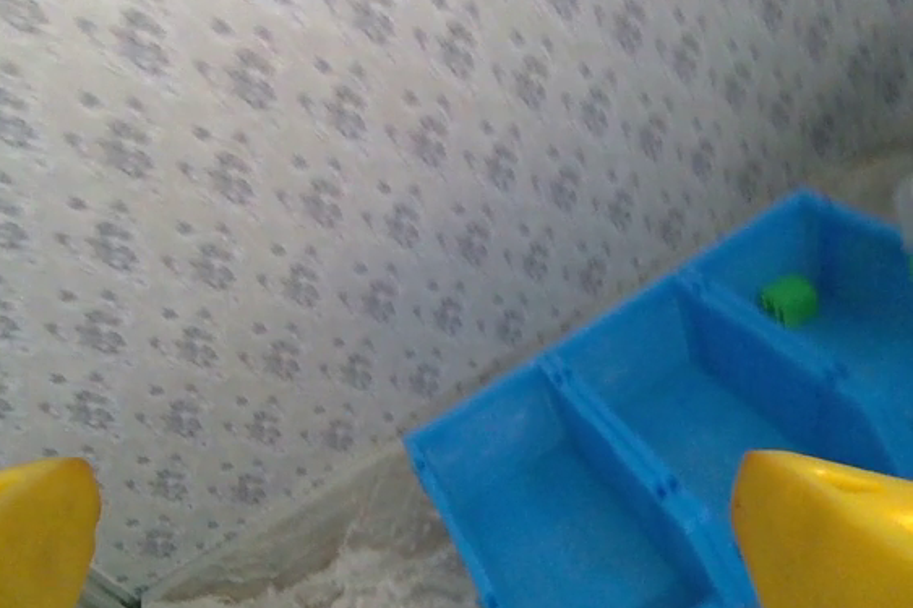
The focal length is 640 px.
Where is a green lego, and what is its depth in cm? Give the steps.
Pixel: (790, 297)
Edges: (772, 282), (810, 320)
Size in the image = sqrt((810 - 772)**2 + (320 - 282)**2) = 54 px
Real size ~ 5.1 cm
Depth = focal length * real size / size in the image = 640 * 5.1 / 54 = 60.4 cm
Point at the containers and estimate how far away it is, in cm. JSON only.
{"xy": [524, 404], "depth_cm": 59.4}
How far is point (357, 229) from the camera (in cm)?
62.0
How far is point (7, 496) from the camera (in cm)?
7.7
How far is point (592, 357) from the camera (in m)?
0.603
